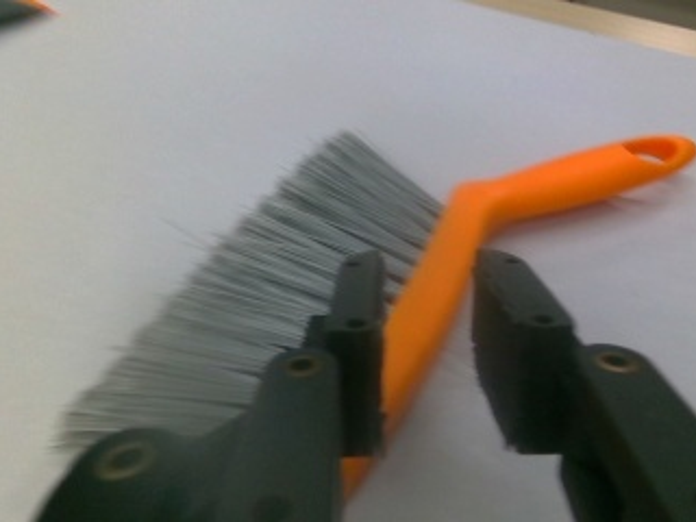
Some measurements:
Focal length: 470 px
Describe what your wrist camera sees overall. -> A hand brush with an orange handle and grey bristles lies on a plain white surface. My two dark gripper fingers reach in from the bottom, one on either side of the handle. Part of another dark and orange item shows at the top left corner, and a pale edge runs along the top right.
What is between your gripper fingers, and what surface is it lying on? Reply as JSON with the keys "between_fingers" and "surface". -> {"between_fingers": "orange-handled brush", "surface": "white tabletop"}
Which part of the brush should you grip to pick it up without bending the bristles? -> The rigid handle.
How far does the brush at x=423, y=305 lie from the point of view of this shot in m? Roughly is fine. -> 0.13
